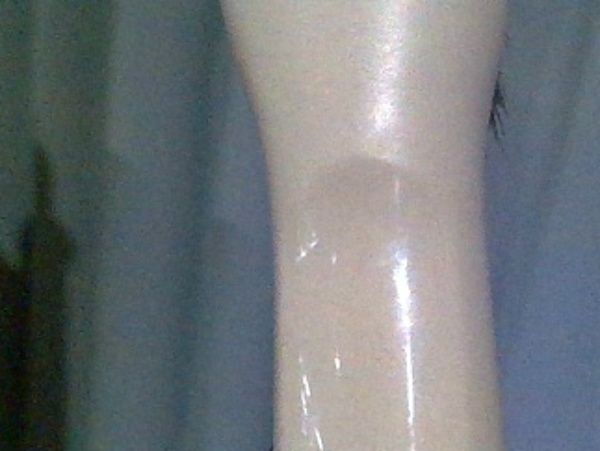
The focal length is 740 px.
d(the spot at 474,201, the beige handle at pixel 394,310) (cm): 1.6
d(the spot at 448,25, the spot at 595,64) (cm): 59.4
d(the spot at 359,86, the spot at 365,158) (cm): 0.8
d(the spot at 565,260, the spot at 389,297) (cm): 62.0
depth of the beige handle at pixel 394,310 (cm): 6.9
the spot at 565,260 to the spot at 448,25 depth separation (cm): 56.6
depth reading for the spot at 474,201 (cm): 7.7
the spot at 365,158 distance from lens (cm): 7.4
